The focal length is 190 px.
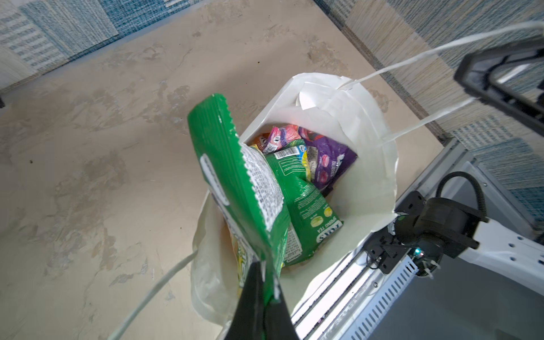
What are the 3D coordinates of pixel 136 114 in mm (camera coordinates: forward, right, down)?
(440, -286, -107)

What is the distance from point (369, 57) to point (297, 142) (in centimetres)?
51.5

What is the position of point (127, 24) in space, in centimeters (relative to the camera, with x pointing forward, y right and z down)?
(49.3, -34.7, -33.9)

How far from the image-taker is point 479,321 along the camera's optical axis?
0.412 metres

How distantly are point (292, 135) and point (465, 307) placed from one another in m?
0.540

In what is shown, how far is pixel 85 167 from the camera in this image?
15.74 inches

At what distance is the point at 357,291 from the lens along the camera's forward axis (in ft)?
1.323

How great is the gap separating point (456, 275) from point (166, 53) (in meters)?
0.854

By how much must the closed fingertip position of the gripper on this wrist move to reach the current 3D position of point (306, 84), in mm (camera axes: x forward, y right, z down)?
(117, 51, -134)

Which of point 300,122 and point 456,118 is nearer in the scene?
point 300,122

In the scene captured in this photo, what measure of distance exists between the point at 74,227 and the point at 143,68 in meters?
0.359

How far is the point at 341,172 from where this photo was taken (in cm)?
28.1

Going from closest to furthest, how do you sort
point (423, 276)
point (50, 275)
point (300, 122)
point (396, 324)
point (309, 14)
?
point (300, 122) → point (50, 275) → point (396, 324) → point (423, 276) → point (309, 14)

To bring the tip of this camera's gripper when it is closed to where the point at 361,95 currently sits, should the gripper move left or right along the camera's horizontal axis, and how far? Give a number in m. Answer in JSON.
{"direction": "right", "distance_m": 0.112}

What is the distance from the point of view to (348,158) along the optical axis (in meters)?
0.271

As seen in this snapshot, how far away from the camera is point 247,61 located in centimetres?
51.1

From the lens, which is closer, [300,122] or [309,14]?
[300,122]

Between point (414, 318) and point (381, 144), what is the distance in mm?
421

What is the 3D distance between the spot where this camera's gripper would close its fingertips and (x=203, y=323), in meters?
0.362

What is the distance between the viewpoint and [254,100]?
48.5 centimetres

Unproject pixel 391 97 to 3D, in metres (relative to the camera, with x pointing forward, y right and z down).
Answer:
(0.539, 0.372, -0.176)

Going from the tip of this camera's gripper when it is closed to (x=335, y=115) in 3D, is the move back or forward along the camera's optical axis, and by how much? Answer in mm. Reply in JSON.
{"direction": "forward", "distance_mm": 145}

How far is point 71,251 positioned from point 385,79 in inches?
33.54

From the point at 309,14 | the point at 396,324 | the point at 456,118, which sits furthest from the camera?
the point at 309,14

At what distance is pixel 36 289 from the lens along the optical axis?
0.341m

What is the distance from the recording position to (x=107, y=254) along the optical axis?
36.6 centimetres

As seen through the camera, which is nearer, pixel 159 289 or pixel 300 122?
pixel 300 122
